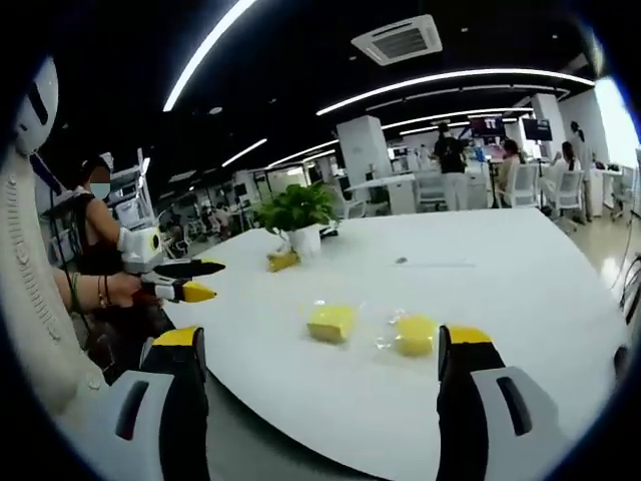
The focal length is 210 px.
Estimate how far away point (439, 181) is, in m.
2.78
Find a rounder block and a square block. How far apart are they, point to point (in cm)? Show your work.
Rounder block: pixel (415, 333), depth ≈ 32.7 cm
Square block: pixel (332, 322), depth ≈ 41.4 cm
Difference in the image plane ≈ 14.8 cm
Depth difference = 41.4 - 32.7 = 8.7 cm
Straight-line distance = √(difference in the image plane² + depth difference²) = √(14.8² + 8.7²) = 17.2 cm
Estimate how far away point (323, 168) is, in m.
5.57
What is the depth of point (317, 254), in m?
0.94
